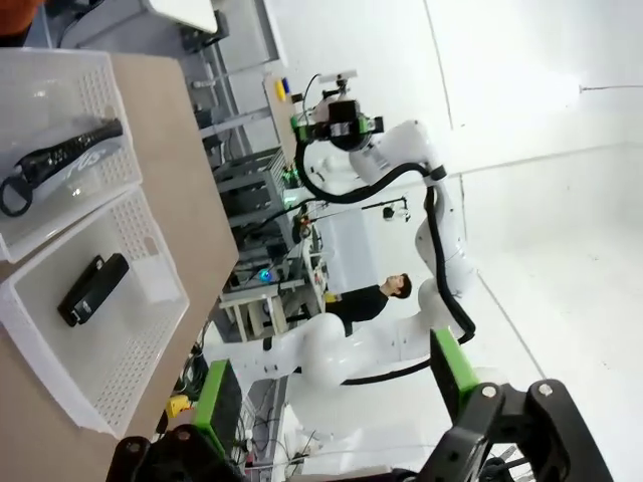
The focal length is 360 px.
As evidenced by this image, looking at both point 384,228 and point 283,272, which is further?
point 384,228

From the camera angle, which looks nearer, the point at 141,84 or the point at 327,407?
the point at 141,84

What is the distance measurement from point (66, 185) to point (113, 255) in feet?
0.422

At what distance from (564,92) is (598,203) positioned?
2.026 meters

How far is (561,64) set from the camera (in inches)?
129.24

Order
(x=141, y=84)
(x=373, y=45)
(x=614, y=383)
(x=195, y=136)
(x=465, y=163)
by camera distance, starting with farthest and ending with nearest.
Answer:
(x=465, y=163), (x=373, y=45), (x=614, y=383), (x=195, y=136), (x=141, y=84)

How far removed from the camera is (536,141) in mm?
3788

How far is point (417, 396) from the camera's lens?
118.06 inches

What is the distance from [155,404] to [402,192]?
3.939 meters

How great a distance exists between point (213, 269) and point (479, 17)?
400.5cm

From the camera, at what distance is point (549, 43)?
10.435 feet

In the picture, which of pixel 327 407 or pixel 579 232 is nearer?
pixel 327 407

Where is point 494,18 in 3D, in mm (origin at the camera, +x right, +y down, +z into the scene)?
(1996, -2561, 3131)

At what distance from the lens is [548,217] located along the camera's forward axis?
167.04 inches

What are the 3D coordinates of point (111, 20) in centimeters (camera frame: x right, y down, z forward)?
(-119.9, -134.2, 160.1)

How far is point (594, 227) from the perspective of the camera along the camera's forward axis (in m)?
4.210

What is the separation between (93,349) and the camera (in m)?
0.440

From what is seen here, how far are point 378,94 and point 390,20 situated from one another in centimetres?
84.4

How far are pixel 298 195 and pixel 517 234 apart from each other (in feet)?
10.304

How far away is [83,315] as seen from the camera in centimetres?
38.9

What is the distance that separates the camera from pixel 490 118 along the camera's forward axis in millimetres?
3708

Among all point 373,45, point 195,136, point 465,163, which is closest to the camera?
point 195,136

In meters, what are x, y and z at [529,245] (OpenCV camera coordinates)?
(2.951, -0.047, 4.419)
